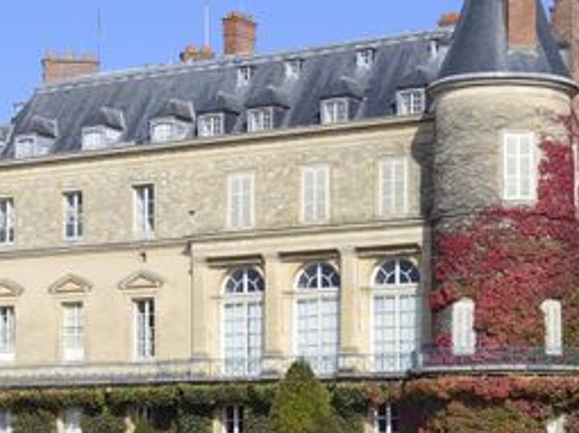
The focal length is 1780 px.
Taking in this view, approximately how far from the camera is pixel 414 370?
40.3 metres

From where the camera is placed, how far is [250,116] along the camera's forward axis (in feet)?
149

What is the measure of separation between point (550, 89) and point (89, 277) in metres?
14.2

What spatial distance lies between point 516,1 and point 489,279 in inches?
247

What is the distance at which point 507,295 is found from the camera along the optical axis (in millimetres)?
39298

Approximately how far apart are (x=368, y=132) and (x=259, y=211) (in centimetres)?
373

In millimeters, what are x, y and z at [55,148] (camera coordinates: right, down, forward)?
(-6392, -1854, 49110)

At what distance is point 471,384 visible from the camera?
3861 cm

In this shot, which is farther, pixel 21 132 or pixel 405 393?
pixel 21 132

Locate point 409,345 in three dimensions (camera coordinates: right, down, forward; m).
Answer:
(2.84, 3.05, 41.93)

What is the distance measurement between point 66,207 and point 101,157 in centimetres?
172

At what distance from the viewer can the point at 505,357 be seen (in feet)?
128

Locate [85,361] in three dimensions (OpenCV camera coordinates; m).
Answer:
(-5.40, 3.85, 47.19)

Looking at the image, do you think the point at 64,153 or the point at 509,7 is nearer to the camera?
the point at 509,7

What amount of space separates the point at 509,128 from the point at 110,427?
13.6 m

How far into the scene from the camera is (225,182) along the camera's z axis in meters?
45.1

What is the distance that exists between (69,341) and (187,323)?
12.8 feet

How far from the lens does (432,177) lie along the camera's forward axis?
4150 centimetres

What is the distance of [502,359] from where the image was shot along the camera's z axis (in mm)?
38833

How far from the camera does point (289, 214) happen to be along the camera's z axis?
44039mm

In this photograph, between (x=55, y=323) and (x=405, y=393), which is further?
(x=55, y=323)
